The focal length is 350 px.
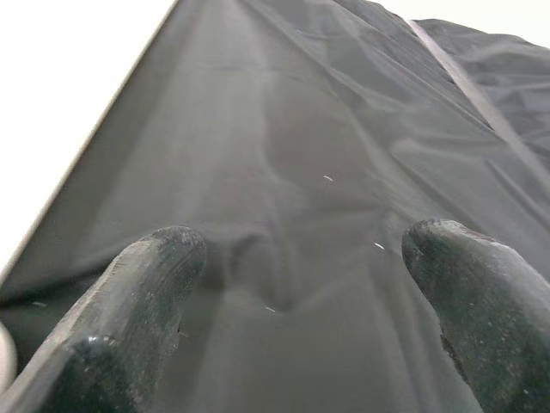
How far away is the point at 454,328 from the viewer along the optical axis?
79mm

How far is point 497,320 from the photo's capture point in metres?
0.065

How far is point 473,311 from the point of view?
2.79 inches

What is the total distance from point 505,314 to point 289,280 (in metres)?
0.073

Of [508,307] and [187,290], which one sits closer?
[508,307]

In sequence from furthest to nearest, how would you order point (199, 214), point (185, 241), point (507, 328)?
point (199, 214)
point (185, 241)
point (507, 328)

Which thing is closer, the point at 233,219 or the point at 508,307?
the point at 508,307

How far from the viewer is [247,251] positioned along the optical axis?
0.120m

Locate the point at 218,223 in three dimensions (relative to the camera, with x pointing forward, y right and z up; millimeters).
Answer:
(123, -20, -7)

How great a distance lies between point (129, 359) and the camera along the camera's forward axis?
0.061 metres

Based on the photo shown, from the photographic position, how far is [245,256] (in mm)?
118

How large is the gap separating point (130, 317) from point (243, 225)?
0.066 m

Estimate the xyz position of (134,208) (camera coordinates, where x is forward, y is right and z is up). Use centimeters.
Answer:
(12.3, -5.0, -0.2)

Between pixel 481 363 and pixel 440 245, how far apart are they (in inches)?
1.01

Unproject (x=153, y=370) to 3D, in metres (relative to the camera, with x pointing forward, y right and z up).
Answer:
(0.069, -0.024, -0.034)

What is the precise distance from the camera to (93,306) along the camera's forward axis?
0.201ft

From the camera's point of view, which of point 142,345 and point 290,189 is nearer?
point 142,345

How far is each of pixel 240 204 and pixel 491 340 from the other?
3.54 inches

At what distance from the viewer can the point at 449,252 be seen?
79 mm

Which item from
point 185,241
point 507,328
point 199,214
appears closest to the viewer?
point 507,328

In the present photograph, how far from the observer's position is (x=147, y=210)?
12.3cm

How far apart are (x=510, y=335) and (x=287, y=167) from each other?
10.7 cm

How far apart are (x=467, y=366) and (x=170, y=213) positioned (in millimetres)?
98
